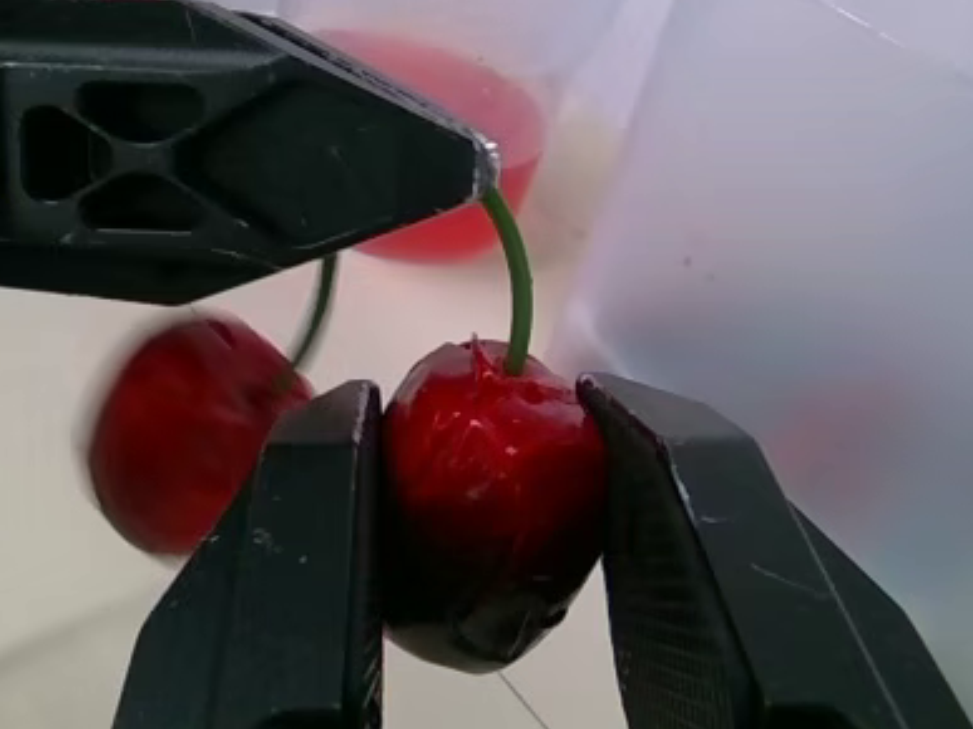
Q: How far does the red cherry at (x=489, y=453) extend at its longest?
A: around 29 mm
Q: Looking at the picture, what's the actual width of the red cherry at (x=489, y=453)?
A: around 18 mm
